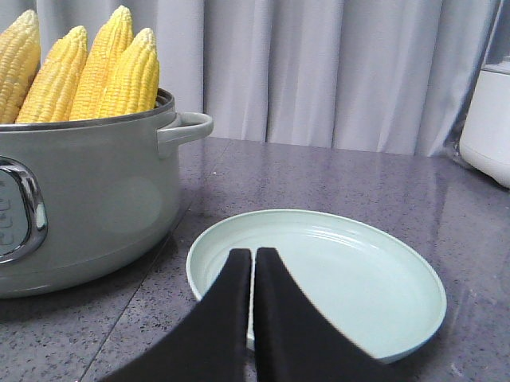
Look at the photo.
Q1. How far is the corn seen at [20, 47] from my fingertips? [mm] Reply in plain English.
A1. The Euclidean distance from the gripper fingertips to the corn seen at [20, 47] is 383 millimeters.

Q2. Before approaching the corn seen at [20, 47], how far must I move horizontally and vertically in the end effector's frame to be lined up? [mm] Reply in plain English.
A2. To line the gripper up with the corn seen at [20, 47] in its own frame, it should move 224 millimeters left and 53 millimeters up.

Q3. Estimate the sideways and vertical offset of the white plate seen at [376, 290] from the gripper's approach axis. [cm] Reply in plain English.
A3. Aligning the claw with the white plate seen at [376, 290] in the gripper's frame takes 10.0 centimeters right and 12.8 centimeters down.

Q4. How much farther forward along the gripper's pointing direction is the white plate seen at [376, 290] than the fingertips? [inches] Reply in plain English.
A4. The fingertips would come level with the white plate seen at [376, 290] after a forward move of 6.5 inches.

